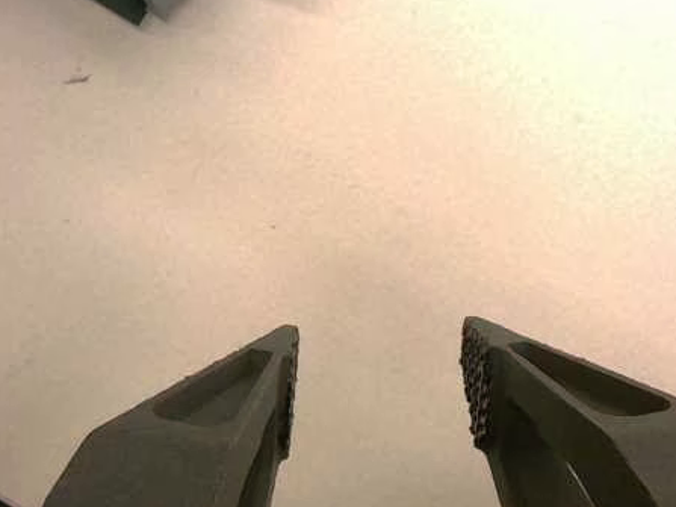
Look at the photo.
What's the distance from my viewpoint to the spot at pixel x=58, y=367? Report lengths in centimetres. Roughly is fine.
35
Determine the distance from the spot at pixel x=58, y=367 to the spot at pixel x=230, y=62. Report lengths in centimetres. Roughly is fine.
19
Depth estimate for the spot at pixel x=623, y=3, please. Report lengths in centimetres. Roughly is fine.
36
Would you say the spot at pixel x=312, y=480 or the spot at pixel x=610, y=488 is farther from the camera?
spot at pixel x=312, y=480
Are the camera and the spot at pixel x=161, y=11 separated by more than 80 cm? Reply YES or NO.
NO
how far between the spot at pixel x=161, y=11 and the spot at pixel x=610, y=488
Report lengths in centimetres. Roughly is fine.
34
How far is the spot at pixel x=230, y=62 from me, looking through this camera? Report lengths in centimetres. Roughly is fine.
36
